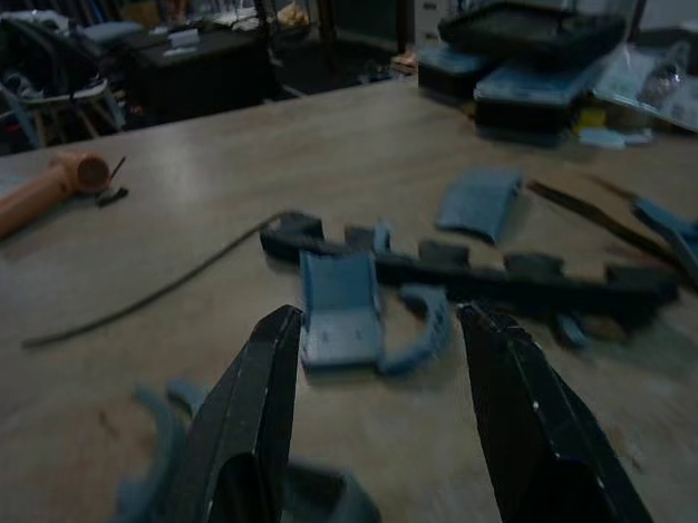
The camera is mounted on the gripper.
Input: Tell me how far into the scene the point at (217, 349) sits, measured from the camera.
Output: 0.269 m.
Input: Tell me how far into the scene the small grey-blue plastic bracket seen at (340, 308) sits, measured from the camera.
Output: 0.278 m.
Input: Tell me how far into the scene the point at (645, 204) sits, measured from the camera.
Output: 0.277 m.
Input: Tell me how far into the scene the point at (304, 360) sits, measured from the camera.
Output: 0.250 m.
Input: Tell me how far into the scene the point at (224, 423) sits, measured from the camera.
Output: 0.068 m.
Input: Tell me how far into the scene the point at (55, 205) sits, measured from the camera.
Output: 0.435 m.
